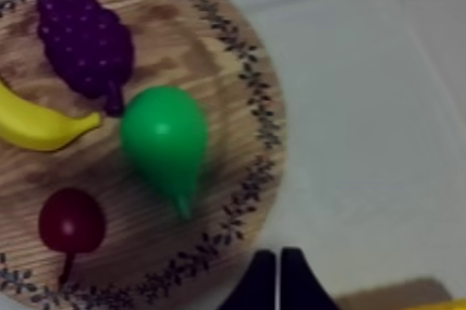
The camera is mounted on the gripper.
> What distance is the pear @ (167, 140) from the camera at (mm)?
265 mm
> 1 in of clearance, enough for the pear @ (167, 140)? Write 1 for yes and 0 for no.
0
